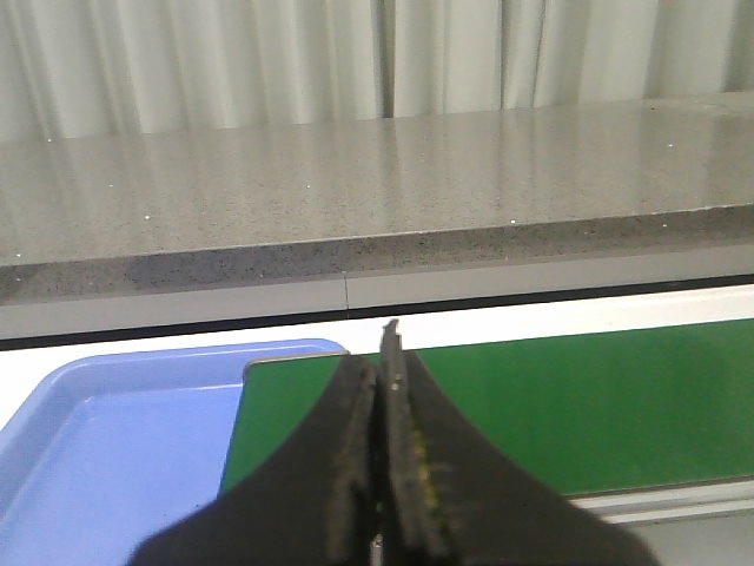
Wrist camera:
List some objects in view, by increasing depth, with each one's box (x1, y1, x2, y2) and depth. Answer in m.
green mat: [221, 320, 754, 494], 0.359 m
blue plastic tray: [0, 340, 343, 566], 0.446 m
white curtain: [0, 0, 754, 142], 1.053 m

